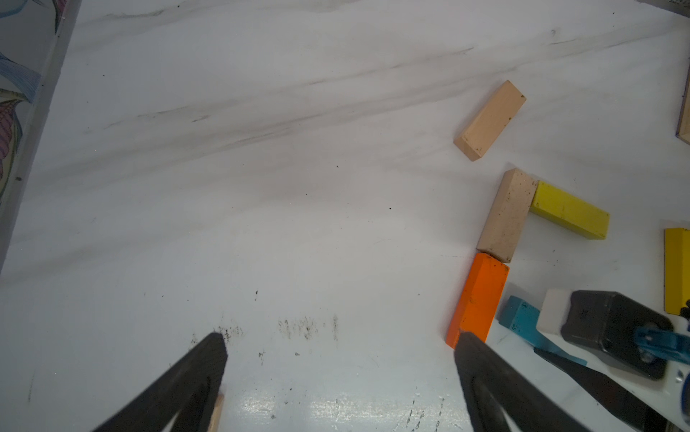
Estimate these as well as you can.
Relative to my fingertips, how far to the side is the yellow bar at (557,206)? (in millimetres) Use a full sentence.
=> The side-to-side move that centers the gripper on the yellow bar at (557,206) is 222mm right.
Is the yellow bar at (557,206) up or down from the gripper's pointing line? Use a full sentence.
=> For pointing at the yellow bar at (557,206), the required vertical shift in the end effector's frame is down.
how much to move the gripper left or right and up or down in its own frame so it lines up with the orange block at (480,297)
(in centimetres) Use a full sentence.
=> The sideways and vertical offset from the gripper's axis to the orange block at (480,297) is 12.9cm right and 8.2cm down.
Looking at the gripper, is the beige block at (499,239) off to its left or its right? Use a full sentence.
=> Relative to the end effector, the beige block at (499,239) falls on the right.
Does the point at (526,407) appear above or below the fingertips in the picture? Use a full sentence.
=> The point at (526,407) appears below the fingertips in the picture.
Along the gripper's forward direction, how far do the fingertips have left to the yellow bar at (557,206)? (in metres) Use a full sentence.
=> The yellow bar at (557,206) lies ahead of the gripper tips, along the gripper axis, by 0.162m.
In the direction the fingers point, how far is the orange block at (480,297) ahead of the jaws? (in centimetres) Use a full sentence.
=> Along the gripper's pointing direction, the orange block at (480,297) lies ahead of the fingertips by 10.4cm.
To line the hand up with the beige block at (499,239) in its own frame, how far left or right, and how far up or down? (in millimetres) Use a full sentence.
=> Aligning the claw with the beige block at (499,239) in the gripper's own frame takes 153mm right and 41mm down.
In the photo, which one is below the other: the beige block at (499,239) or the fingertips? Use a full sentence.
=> In the photo, the fingertips are below the beige block at (499,239).
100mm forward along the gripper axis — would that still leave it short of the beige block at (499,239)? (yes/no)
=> Yes.
